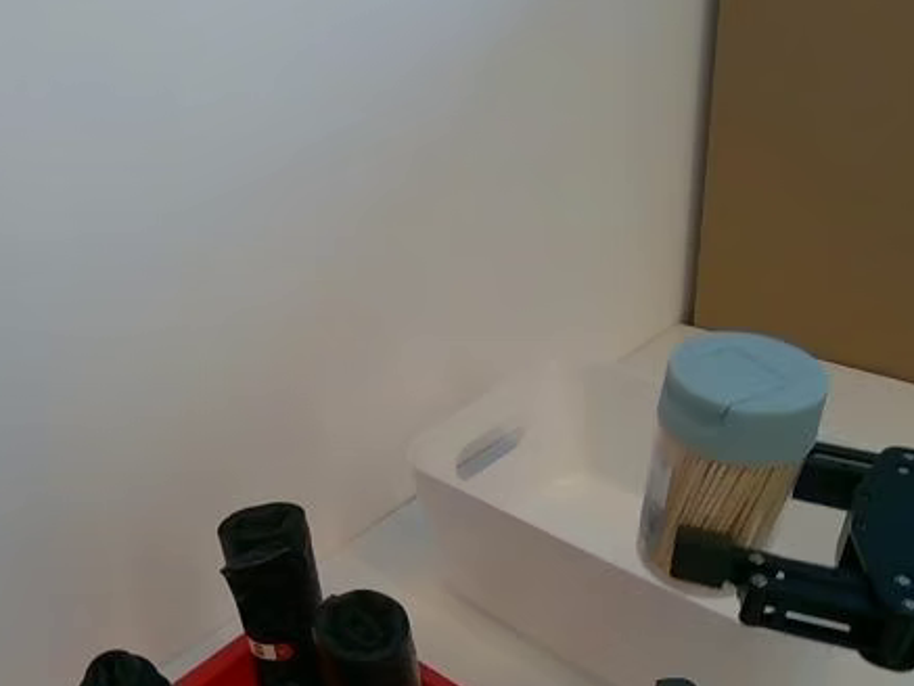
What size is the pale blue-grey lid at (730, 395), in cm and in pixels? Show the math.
Actual size ≈ 4.8 cm
Endpoints: (664, 381), (821, 416)
Size in pixels = √((821 - 664)² + (416 - 381)²) = 161 px
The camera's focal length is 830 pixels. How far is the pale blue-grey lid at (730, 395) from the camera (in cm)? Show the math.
Depth = focal length × actual size / size in pixels = 830 × 4.8 / 161 = 24.7 cm
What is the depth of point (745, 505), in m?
0.27
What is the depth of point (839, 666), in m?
0.52
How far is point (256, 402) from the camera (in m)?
0.55
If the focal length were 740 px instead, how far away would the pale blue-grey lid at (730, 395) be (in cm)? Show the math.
Depth = focal length × actual size / size in pixels = 740 × 4.8 / 161 = 22.1 cm
